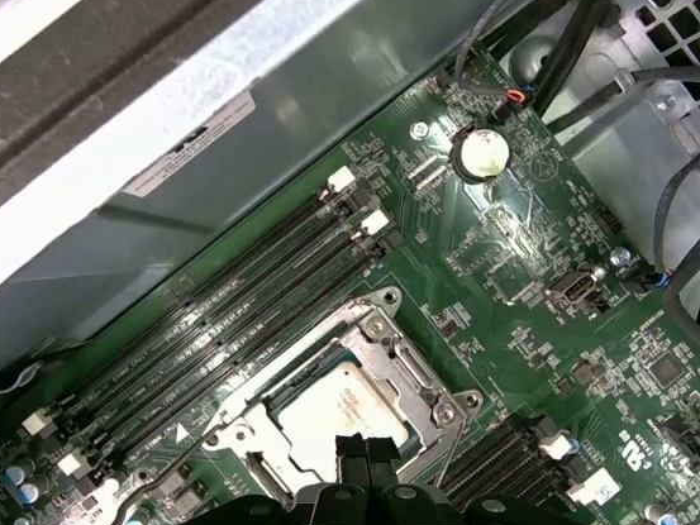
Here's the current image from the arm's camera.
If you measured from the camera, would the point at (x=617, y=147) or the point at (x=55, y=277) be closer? The point at (x=55, y=277)
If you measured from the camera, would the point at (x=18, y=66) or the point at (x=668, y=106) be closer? The point at (x=18, y=66)
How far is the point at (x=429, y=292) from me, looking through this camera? 210 mm
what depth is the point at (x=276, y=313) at 204 mm
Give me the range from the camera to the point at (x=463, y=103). 210 mm
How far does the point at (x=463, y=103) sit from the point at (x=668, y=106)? 98 mm
